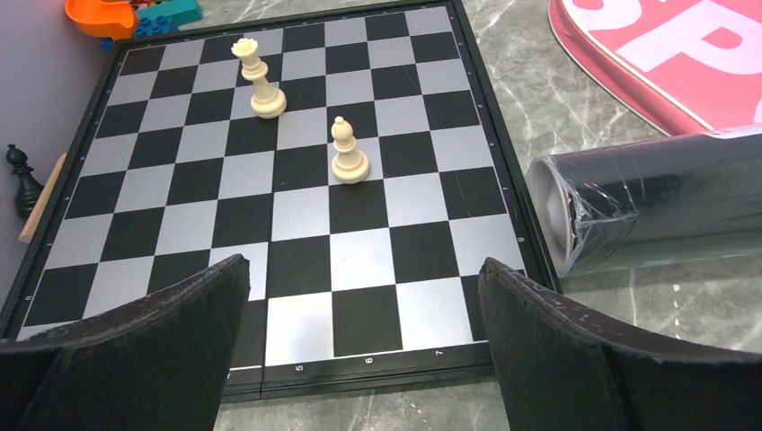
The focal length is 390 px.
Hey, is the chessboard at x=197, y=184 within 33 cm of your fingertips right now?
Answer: Yes
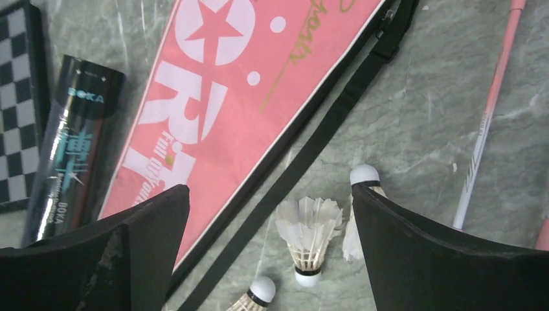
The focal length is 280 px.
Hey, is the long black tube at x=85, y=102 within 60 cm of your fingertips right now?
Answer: Yes
